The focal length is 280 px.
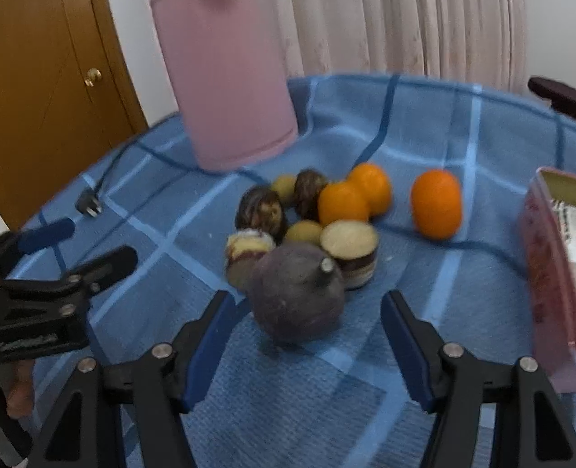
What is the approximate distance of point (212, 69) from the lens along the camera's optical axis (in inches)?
9.21

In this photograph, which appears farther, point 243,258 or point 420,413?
point 243,258

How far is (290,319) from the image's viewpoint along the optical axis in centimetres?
12.0

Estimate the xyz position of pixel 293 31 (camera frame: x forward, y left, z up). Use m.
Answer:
(0.810, -0.008, 0.731)

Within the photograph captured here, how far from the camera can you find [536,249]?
126 millimetres

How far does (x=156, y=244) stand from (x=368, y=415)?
21.2 centimetres

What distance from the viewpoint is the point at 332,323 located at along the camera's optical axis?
0.127 m

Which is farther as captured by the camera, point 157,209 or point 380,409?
point 157,209

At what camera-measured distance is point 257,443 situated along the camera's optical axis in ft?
0.343

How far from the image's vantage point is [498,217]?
0.168m

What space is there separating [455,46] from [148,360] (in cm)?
177.7

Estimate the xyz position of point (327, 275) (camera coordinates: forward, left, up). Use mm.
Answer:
(121, -17, -18)

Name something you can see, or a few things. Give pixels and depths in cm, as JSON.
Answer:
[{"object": "blue checked cloth", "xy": [451, 278], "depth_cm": 14.2}, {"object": "large purple root", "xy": [299, 301], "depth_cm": 11.9}]

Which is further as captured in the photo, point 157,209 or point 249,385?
point 157,209

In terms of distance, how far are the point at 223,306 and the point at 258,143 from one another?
22.9 cm

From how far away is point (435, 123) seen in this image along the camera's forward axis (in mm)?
254

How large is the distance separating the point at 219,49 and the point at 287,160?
0.137 m

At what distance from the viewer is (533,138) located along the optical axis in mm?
189
